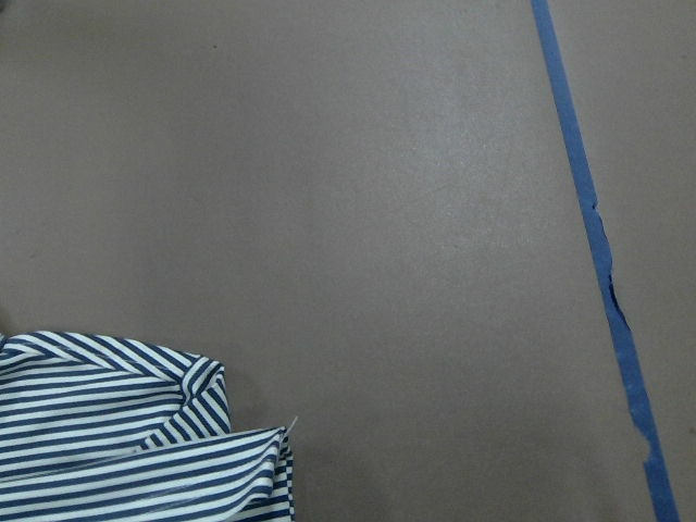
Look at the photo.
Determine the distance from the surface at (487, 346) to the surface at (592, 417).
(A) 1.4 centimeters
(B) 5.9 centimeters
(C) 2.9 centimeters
(B) 5.9 centimeters
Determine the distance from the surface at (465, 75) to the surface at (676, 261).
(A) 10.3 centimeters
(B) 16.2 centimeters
(B) 16.2 centimeters
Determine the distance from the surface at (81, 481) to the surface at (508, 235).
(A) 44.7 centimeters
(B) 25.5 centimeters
(B) 25.5 centimeters
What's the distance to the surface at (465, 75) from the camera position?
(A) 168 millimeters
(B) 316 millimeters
(B) 316 millimeters
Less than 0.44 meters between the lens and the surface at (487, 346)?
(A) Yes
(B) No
(A) Yes
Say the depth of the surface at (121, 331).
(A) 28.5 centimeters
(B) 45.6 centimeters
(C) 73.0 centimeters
(A) 28.5 centimeters
